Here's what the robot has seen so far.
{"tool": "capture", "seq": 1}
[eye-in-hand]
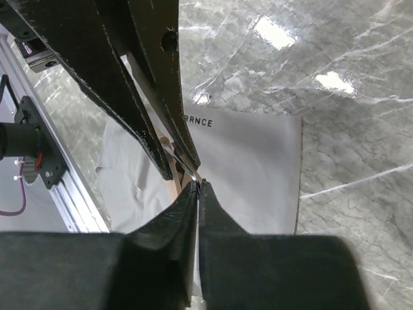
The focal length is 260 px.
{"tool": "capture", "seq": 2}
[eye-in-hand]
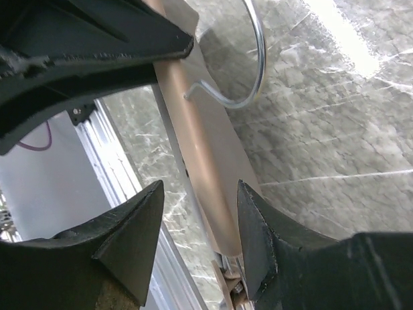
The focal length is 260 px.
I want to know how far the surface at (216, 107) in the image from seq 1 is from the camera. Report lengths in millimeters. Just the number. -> 300
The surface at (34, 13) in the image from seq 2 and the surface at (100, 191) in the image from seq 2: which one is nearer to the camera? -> surface at (34, 13) in the image from seq 2
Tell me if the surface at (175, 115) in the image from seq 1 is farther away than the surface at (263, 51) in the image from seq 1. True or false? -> false
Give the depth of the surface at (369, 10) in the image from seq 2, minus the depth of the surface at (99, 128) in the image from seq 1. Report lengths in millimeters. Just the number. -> -175
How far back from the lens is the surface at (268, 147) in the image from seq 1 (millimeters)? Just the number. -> 268
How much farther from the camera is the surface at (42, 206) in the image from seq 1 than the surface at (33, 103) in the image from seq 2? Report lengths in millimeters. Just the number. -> 369
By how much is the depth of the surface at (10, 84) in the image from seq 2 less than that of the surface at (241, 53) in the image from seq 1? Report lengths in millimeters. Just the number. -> 172
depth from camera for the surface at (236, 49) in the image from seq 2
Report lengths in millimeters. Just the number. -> 317
